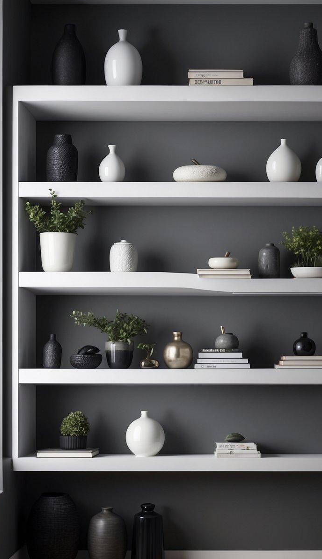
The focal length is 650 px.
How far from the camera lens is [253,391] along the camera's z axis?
10.4 ft

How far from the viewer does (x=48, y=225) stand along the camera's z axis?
2.99 meters

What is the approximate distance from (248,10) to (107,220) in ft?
4.25

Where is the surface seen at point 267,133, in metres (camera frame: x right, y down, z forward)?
(0.53, -0.73, 3.26)

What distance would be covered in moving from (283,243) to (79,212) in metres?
0.98

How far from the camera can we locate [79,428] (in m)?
2.98

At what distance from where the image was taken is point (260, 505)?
3119mm

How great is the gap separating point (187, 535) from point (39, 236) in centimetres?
161

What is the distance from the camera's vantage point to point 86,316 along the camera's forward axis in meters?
3.11

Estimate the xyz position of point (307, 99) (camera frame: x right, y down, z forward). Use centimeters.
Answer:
(67, -82, 296)

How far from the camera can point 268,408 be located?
10.4 feet

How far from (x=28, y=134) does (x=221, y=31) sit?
111 centimetres

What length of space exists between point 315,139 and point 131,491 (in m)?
1.96

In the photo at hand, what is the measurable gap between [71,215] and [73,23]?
1.07 m

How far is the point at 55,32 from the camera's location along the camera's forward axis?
3.32 meters

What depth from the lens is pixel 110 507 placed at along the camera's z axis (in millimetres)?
2974

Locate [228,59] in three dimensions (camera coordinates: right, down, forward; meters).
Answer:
(0.34, -1.12, 3.29)

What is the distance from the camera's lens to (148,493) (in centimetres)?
313
